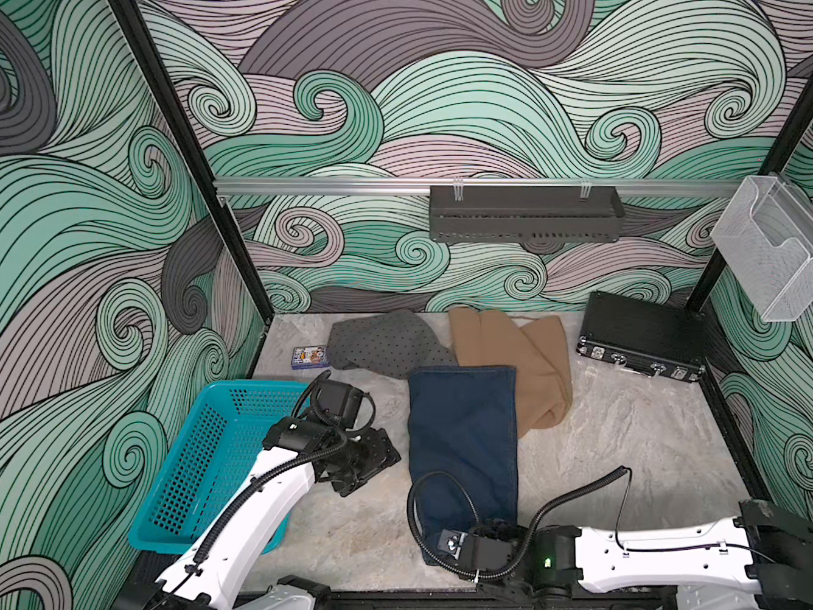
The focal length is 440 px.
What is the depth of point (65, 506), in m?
0.639
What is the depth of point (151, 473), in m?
0.815
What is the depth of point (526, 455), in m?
0.966
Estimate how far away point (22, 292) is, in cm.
57.3
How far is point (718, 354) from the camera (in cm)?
115.0
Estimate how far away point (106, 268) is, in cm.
71.0
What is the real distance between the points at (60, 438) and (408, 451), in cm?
56.9
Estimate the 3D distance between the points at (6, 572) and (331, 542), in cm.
44.3
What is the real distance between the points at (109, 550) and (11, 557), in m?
0.171
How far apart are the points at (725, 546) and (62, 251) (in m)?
0.913
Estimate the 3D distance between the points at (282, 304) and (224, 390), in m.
0.364
